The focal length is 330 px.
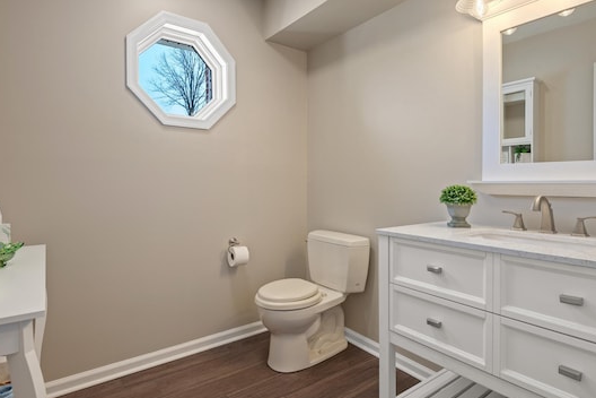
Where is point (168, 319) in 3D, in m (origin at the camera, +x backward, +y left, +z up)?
(-2.21, 0.85, -0.79)

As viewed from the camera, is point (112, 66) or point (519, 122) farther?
point (112, 66)

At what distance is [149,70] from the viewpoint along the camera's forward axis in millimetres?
2192

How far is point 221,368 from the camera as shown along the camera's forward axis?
83.7 inches

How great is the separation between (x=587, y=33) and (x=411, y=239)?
112cm

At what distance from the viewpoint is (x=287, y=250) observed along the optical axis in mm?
2758

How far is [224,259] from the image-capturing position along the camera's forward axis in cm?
243

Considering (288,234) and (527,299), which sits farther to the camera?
(288,234)

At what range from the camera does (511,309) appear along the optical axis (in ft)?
3.73

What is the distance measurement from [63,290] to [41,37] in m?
1.38

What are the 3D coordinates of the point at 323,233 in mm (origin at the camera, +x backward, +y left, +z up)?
(-2420, -182, -245)

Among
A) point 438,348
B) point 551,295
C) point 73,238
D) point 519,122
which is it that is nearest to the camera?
point 551,295

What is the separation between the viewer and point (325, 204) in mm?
2648

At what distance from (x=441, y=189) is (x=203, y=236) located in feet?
5.14

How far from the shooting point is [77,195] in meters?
1.87

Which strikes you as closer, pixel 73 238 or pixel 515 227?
pixel 515 227

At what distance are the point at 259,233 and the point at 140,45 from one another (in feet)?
4.96

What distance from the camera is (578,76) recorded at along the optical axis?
4.63 feet

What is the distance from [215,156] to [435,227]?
59.8 inches

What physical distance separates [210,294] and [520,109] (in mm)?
2159

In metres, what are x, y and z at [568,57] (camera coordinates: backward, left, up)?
(-1.44, -1.17, 0.61)

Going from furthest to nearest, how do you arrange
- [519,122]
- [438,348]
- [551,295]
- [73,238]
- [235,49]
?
1. [235,49]
2. [73,238]
3. [519,122]
4. [438,348]
5. [551,295]

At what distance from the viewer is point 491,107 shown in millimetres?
1654
